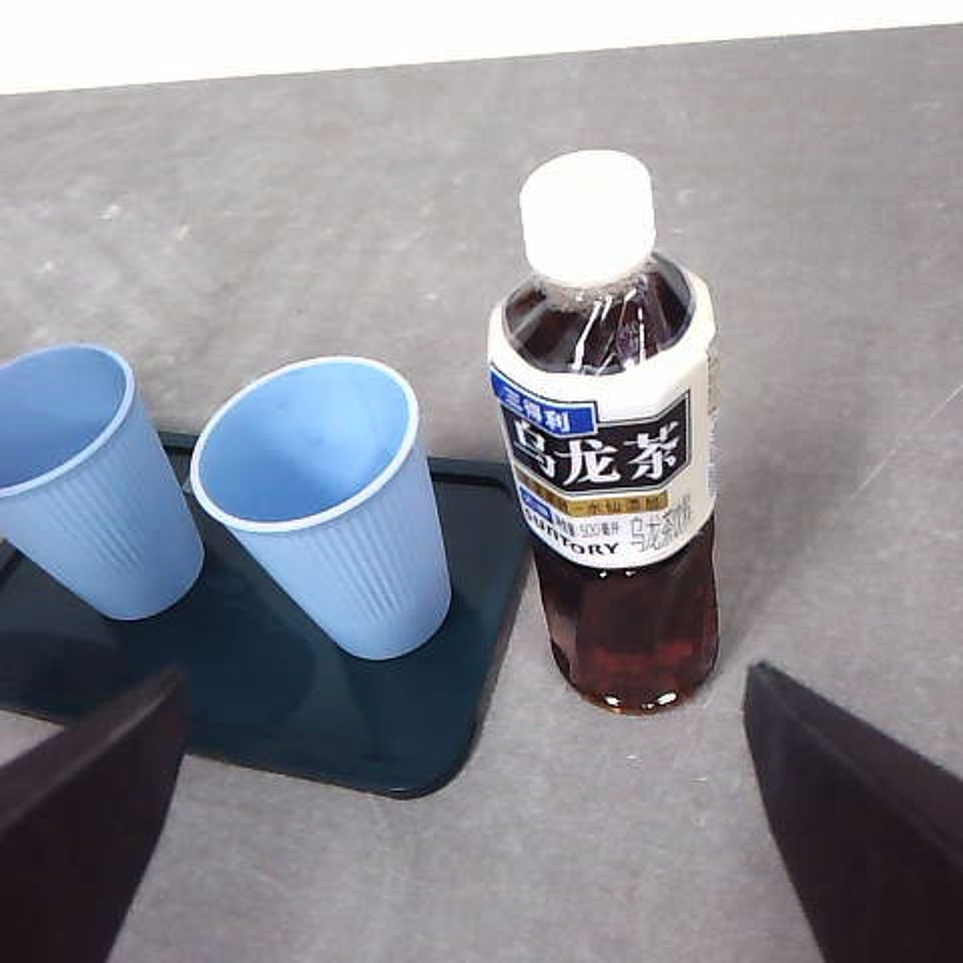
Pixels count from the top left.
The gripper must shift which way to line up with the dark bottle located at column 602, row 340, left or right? right
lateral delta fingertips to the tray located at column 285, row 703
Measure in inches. left 2.9 inches
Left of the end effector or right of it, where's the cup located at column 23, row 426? left
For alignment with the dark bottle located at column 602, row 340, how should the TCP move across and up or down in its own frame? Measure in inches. right 1.3 inches; up 1.0 inches
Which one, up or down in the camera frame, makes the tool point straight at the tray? down
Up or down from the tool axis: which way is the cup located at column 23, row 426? down
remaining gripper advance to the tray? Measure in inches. 8.2 inches
